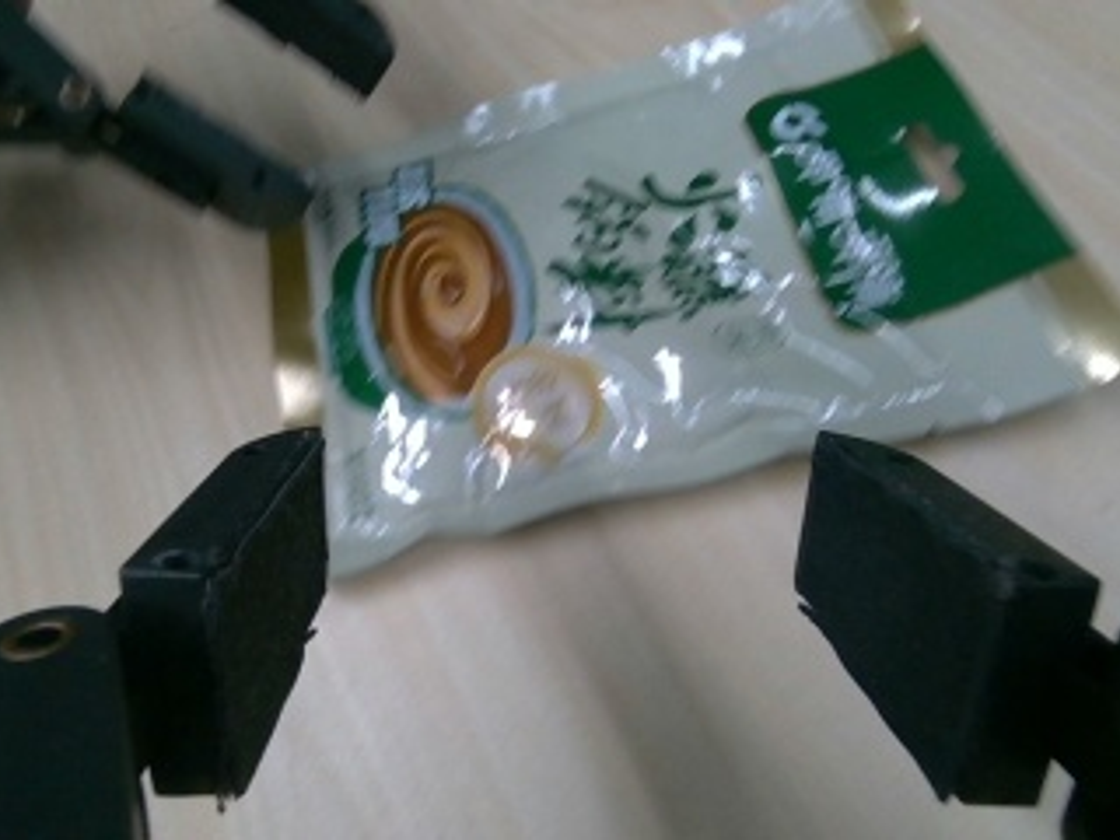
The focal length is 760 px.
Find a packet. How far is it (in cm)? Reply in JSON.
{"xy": [719, 253], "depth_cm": 18.6}
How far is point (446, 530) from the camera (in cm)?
18.1
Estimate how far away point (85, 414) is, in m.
0.22
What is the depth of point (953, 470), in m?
0.16
